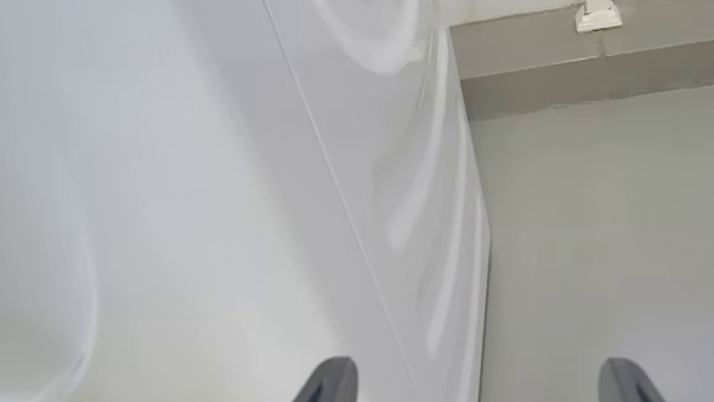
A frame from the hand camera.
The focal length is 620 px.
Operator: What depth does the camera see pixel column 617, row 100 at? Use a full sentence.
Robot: The image puts pixel column 617, row 100 at a depth of 87.1 centimeters.
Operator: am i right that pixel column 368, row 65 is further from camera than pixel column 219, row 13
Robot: Yes
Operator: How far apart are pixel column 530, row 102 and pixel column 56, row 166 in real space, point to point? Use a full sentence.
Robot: Going straight from pixel column 530, row 102 to pixel column 56, row 166 covers 75.8 centimeters.
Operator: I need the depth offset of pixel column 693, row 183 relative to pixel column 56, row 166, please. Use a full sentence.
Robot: The front-to-back separation from pixel column 56, row 166 back to pixel column 693, row 183 is 43.7 centimeters.
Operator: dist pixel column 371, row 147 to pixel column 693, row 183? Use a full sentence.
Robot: Measured point to point, pixel column 371, row 147 and pixel column 693, row 183 are 52.8 centimeters apart.
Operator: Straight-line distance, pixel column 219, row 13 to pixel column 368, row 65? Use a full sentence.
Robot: The straight-line distance between pixel column 219, row 13 and pixel column 368, row 65 is 13.6 centimeters.
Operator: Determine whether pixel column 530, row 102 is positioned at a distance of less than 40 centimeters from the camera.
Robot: No
